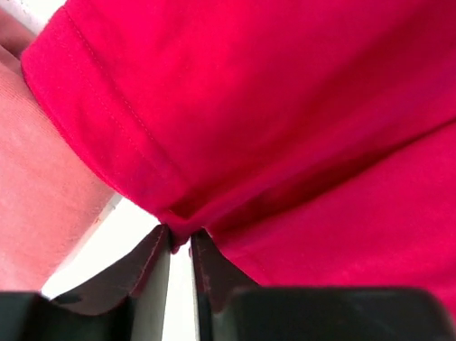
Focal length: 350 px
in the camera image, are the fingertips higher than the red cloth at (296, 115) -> No
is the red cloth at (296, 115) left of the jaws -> No
